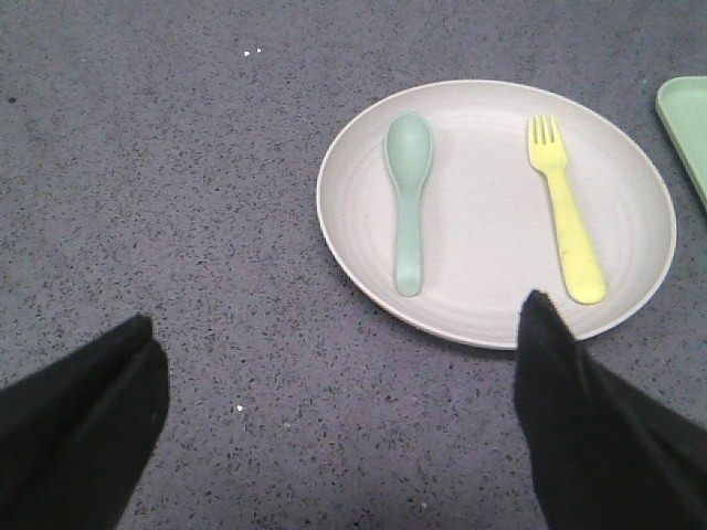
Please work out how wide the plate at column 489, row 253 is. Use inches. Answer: Approximately 8.8 inches.
